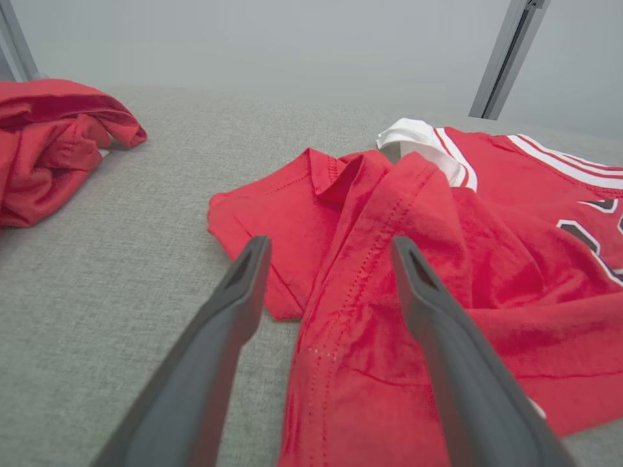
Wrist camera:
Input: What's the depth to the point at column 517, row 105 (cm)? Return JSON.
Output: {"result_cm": 62.3}
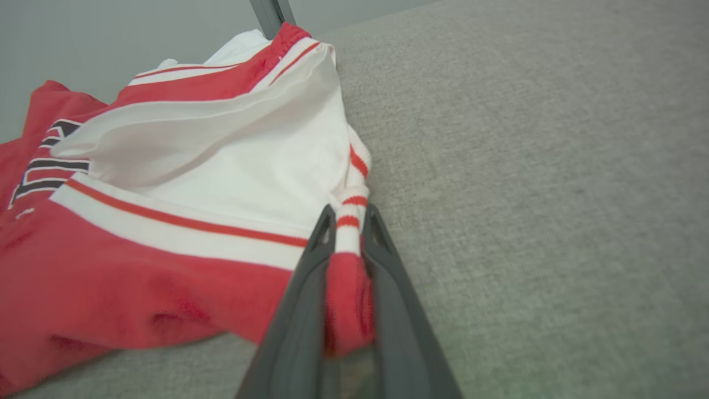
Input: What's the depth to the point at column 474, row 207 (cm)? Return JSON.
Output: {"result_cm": 9.5}
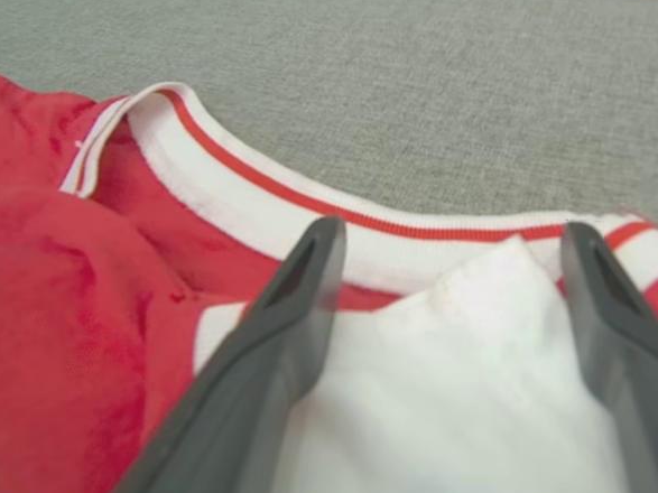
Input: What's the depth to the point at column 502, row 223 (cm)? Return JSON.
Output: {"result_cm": 12.0}
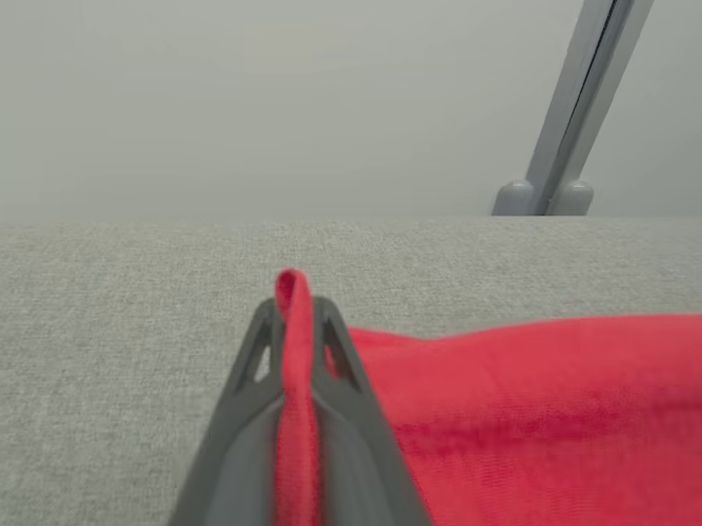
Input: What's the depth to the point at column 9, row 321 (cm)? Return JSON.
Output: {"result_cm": 19.8}
